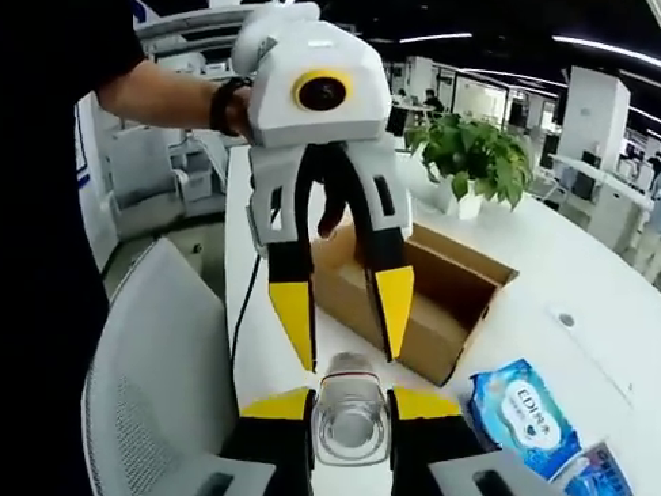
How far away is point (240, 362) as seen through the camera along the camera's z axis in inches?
14.75

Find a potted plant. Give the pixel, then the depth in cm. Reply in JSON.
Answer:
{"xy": [466, 162], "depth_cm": 64.6}

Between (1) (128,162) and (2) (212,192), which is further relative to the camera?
(2) (212,192)

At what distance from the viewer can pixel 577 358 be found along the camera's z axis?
334mm

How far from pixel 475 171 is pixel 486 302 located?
393mm

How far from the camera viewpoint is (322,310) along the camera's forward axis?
18.32 inches

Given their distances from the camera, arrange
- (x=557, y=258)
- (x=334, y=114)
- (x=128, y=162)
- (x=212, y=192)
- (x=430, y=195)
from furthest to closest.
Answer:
(x=212, y=192) > (x=128, y=162) > (x=430, y=195) > (x=557, y=258) > (x=334, y=114)

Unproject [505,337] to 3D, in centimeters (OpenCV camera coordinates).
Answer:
(29.3, 14.8, 39.9)

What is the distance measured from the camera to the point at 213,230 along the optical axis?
2.319 metres

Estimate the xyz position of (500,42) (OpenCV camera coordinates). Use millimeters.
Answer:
(3096, -4004, 3680)

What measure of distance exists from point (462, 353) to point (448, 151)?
0.533 meters

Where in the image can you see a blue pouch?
(601, 487)

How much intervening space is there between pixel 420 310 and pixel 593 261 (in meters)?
0.653

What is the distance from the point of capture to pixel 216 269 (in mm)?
1842

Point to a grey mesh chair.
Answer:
(147, 390)

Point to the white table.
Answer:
(622, 364)

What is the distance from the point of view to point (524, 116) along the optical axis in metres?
4.334

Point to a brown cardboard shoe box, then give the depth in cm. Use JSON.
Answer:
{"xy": [437, 302], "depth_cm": 47.4}

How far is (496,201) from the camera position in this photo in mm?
910

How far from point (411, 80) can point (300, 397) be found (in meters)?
6.414

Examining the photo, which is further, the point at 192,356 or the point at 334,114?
the point at 192,356

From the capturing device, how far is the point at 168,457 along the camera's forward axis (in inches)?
7.78
